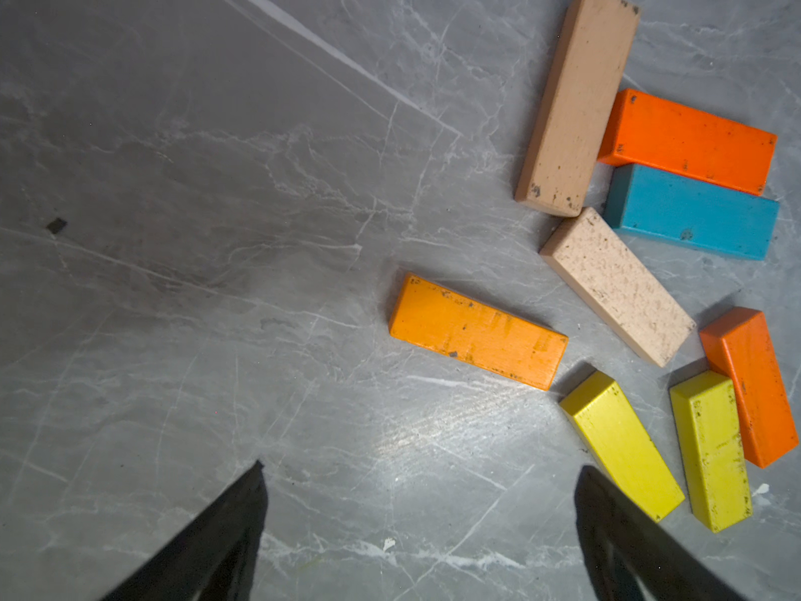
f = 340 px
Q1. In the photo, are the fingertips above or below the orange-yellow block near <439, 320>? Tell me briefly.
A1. In the photo, the fingertips are below the orange-yellow block near <439, 320>.

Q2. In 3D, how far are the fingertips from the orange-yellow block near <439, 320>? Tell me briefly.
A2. About 73 mm.

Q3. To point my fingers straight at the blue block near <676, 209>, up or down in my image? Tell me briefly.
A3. Camera frame says up.

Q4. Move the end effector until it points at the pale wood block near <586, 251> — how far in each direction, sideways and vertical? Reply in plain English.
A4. 78 mm to the right and 33 mm up to line up with the pale wood block near <586, 251>.

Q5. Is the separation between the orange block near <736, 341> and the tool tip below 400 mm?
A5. yes

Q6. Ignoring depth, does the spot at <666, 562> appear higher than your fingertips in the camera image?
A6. No.

